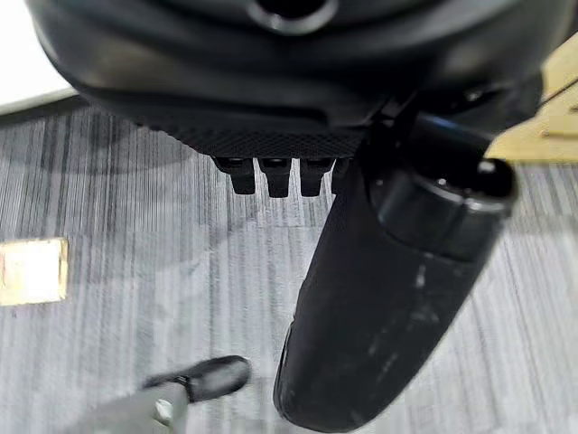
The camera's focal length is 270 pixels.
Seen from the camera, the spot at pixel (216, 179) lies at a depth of 0.659 m.
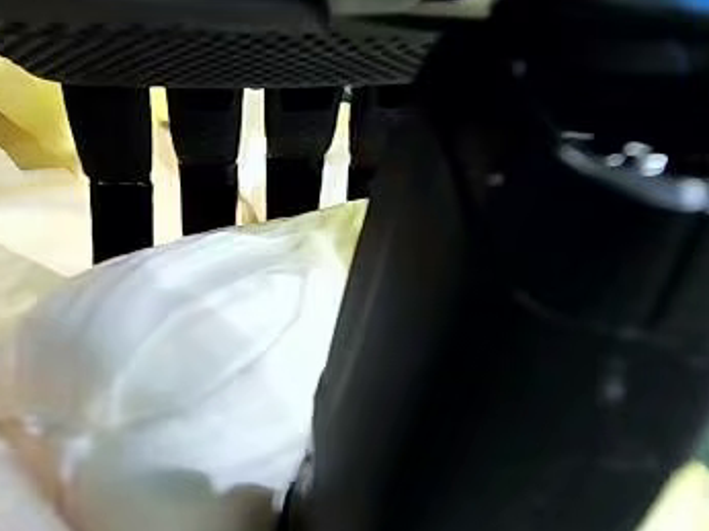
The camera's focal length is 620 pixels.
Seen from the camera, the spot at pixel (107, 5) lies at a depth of 0.058 m.
